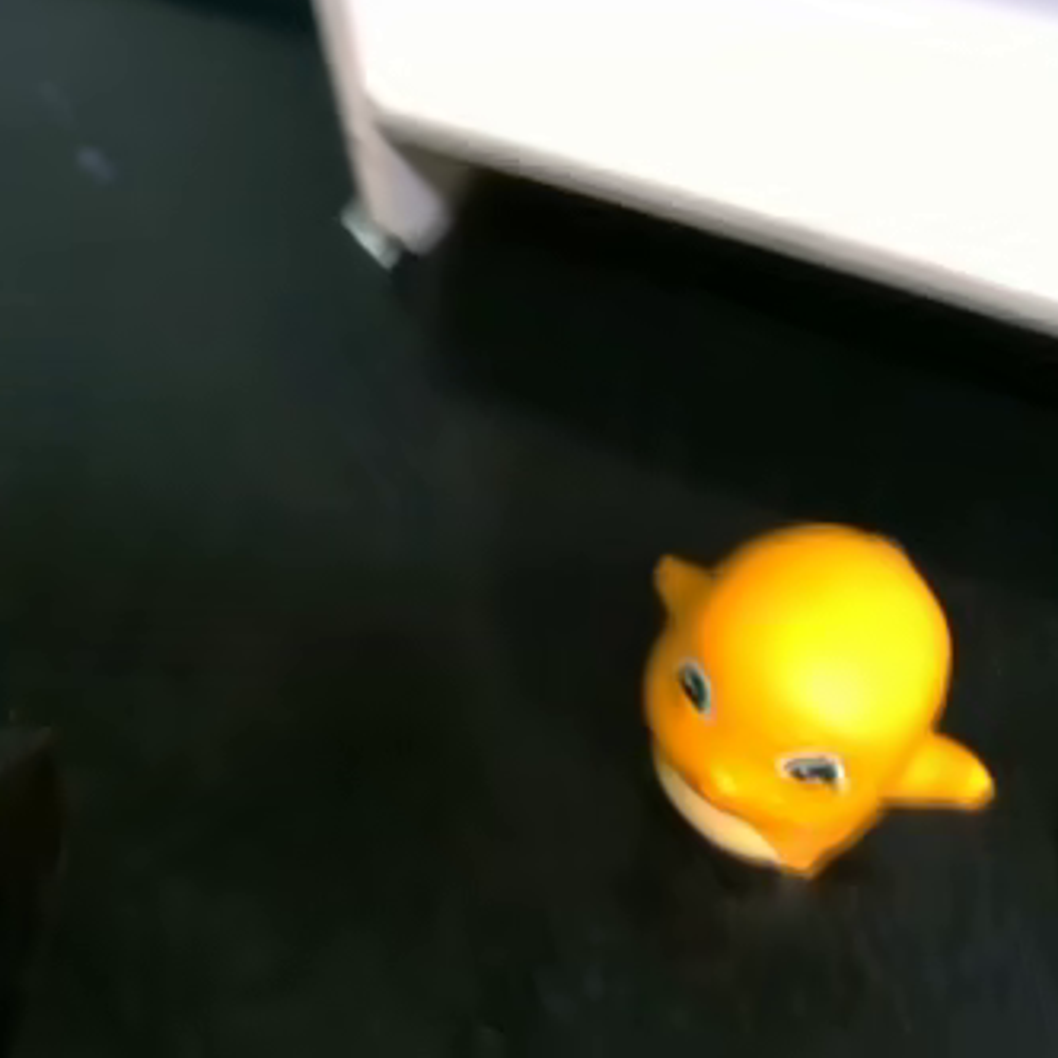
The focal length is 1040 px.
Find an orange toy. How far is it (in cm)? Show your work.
Location: (798, 664)
Edge pixels: (756, 539), (844, 845)
Size in the image = √((844 - 756)² + (845 - 539)²) = 318 px
Physical size ≈ 6.7 cm
Depth = focal length · physical size / size in the image = 1040 · 6.7 / 318 = 21.9 cm
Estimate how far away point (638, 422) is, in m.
0.411
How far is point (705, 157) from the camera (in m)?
0.356
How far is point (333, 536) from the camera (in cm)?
39.0
